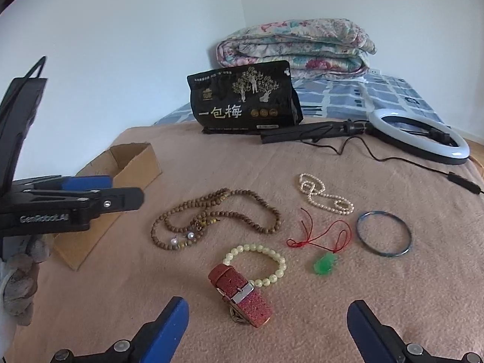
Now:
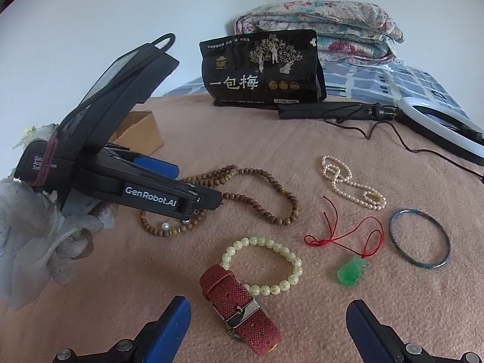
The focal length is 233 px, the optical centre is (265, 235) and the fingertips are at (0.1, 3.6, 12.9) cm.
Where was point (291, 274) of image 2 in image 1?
[278, 269]
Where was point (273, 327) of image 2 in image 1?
[264, 302]
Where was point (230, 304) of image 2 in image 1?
[233, 287]
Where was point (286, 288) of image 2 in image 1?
[274, 280]
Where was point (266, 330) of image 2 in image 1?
[260, 305]
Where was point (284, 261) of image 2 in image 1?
[271, 261]
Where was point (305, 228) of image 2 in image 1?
[287, 234]
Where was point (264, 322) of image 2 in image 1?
[258, 299]
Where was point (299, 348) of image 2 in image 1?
[288, 325]
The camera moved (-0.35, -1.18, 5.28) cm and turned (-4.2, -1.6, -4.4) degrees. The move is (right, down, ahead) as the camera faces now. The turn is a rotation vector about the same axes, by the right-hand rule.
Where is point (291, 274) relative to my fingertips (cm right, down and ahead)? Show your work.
In image 1: (278, 269)
Lens distortion: small
Corrected for the turn = (278, 269) rotated by (4.2, 1.6, 4.4) degrees = (282, 253)
Parallax in y = 253 - 274 = -21 px
Pixels from centre = 253 - 235 = 18 px
Depth = (focal length * move down - pixels from centre * move ahead) / parallax = (233 * (-1.18) - 18 * 5.28) / (-21) = (-274.94 - 95.04) / (-21) = -369.98 / (-21) = 17.6 cm
Right of the camera = (x - centre x) * depth / focal length = (291 - 265) * 17.6 / 233 = 2.0 cm
Down from the camera = (y - centre y) * depth / focal length = (274 - 235) * 17.6 / 233 = 2.9 cm
From the fingertips = (right, down, depth) - fingertips = (2.0, 2.9, 17.6) - (0.1, 3.6, 12.9) = (1.9, -0.7, 4.7) cm
Would the fingertips close on that exact spot? no
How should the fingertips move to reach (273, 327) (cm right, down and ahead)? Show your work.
In image 1: (264, 302)
Lens distortion: small
Corrected for the turn = (264, 302) rotated by (4.2, 1.6, 4.4) degrees = (266, 284)
Parallax in y = 284 - 327 = -43 px
Pixels from centre = 284 - 235 = 49 px
Depth = (focal length * move down - pixels from centre * move ahead) / parallax = (233 * (-1.18) - 49 * 5.28) / (-43) = (-274.94 - 258.72) / (-43) = -533.66 / (-43) = 12.4 cm
Right of the camera ≈ 0.5 cm
Down from the camera ≈ 5.1 cm
From the fingertips = (right, down, depth) - fingertips = (0.5, 5.1, 12.4) - (0.1, 3.6, 12.9) = (0.4, 1.5, -0.5) cm
Would the fingertips close on that exact spot? maybe
